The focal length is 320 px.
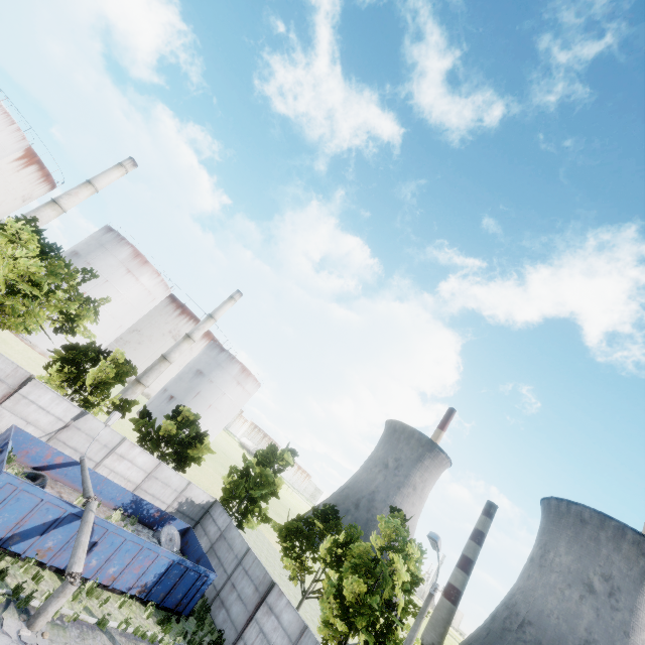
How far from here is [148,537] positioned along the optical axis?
17.7m

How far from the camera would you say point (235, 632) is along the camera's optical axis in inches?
682

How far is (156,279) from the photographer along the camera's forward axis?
47312mm

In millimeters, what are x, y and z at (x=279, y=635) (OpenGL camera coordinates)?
(-2158, -15768, -16250)

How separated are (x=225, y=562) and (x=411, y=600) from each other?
11.5 m

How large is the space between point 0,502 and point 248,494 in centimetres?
1828

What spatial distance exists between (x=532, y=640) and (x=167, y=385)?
82022mm

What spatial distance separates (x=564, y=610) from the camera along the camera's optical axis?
6191 centimetres

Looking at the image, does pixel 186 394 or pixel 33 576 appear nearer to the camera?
pixel 33 576

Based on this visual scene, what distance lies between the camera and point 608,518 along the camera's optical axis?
67.8m

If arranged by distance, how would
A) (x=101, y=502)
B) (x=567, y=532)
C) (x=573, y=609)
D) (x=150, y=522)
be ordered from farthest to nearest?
(x=567, y=532), (x=573, y=609), (x=150, y=522), (x=101, y=502)

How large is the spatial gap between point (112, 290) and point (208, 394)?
21.9 meters

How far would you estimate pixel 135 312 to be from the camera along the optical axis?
47469mm

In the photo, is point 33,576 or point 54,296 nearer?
point 33,576

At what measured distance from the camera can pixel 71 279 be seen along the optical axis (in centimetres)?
2016

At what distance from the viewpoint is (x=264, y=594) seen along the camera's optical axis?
1788cm

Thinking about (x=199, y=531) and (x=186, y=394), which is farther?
(x=186, y=394)

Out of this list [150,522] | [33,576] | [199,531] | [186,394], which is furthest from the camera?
[186,394]

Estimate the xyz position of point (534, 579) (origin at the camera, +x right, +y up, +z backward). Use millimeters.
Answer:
(45266, -54942, -68812)

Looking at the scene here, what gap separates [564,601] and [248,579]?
78.3 metres

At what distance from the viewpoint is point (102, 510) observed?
16500 millimetres

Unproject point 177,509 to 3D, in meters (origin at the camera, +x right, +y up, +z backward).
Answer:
(-10.22, -13.22, -22.80)

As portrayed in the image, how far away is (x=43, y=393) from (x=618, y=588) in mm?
96873
